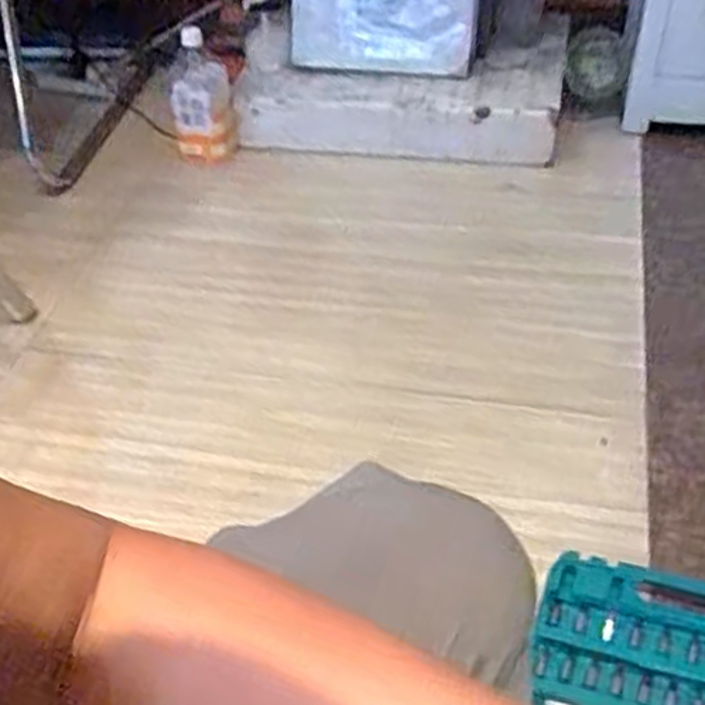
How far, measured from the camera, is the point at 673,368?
3.924ft

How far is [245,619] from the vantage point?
33.0cm

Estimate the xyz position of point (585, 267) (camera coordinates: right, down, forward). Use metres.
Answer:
(0.331, -0.118, 1.368)

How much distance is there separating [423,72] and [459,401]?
68.3 cm

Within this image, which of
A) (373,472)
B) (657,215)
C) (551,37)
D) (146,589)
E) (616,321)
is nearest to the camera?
(146,589)

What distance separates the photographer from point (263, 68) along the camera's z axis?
5.370ft

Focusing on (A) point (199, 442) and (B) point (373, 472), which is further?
(A) point (199, 442)

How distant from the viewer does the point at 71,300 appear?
1.331 meters

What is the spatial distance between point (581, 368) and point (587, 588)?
0.359 meters

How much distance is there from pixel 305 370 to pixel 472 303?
0.259 m

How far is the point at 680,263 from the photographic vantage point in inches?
54.70

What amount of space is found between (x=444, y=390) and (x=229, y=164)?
64.4 cm

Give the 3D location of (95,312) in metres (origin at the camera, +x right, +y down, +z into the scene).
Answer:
(-0.366, -0.055, 1.311)

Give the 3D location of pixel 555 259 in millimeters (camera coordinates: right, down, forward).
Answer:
(293, -133, 1386)

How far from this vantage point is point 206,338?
125.7 centimetres

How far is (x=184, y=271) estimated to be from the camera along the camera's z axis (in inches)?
54.38

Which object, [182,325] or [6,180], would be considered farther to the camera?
[6,180]

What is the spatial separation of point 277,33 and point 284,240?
16.51 inches

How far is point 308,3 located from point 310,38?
5.5cm

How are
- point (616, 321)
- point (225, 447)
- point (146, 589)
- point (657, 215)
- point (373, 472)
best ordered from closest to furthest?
point (146, 589) → point (373, 472) → point (225, 447) → point (616, 321) → point (657, 215)

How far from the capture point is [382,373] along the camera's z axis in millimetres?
1180

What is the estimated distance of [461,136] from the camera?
1.511m

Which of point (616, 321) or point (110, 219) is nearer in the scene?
point (616, 321)
